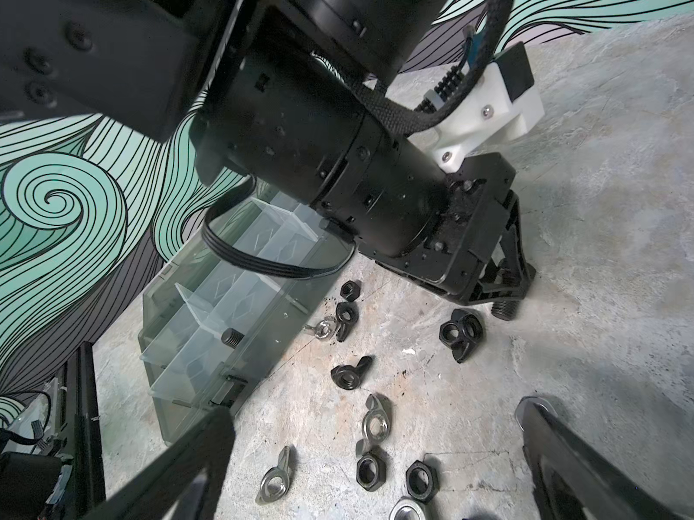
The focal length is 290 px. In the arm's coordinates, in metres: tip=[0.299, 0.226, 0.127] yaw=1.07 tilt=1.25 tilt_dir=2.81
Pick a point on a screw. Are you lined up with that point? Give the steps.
Screw: at (78, 37)
Going straight down, the gripper lands at: (463, 475)
Error right in the picture ≈ -0.036 m
Error up in the picture ≈ 0.070 m
Picture right, in the arm's axes = (cos(yaw), sin(yaw)) = (cos(1.07), sin(1.07)) = (0.480, 0.877)
Picture up, in the arm's axes = (-sin(yaw), cos(yaw)) = (-0.877, 0.480)
Move = error right × picture right + error up × picture up = -0.036 × (0.480, 0.877) + 0.070 × (-0.877, 0.480) = (-0.079, 0.002) m
Target = tip + move = (0.299, 0.226) + (-0.079, 0.002) = (0.220, 0.228) m
Distance to move = √((-0.079)² + 0.002²) = 0.079 m
Lined up (within 0.02 m)? 0.079 ≥ 0.02, so no
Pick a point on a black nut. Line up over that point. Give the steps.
Black nut: at (422, 475)
Going straight down, the gripper lands at: (463, 475)
Error right in the picture ≈ -0.026 m
Error up in the picture ≈ 0.002 m
Picture right, in the arm's axes = (cos(yaw), sin(yaw)) = (cos(1.07), sin(1.07)) = (0.480, 0.877)
Picture up, in the arm's axes = (-sin(yaw), cos(yaw)) = (-0.877, 0.480)
Move = error right × picture right + error up × picture up = -0.026 × (0.480, 0.877) + 0.002 × (-0.877, 0.480) = (-0.014, -0.022) m
Target = tip + move = (0.299, 0.226) + (-0.014, -0.022) = (0.285, 0.204) m
Distance to move = √((-0.014)² + (-0.022)²) = 0.026 m
Lined up already (within 0.02 m)? 0.026 ≥ 0.02, so no
